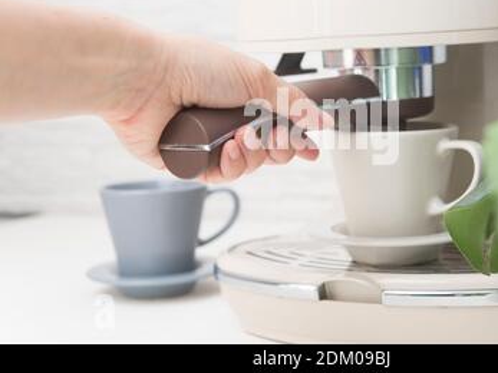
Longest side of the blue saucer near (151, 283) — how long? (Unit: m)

Looks like 0.096 metres.

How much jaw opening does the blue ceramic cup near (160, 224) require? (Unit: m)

About 0.076 metres across.

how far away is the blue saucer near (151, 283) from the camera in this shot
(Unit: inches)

Its depth is about 43.6 inches.

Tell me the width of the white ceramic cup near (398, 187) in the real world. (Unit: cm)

About 9.1 centimetres across.

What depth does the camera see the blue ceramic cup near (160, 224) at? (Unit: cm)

Maybe 113.1 centimetres.

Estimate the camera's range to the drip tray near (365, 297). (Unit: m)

It's 0.928 metres away.

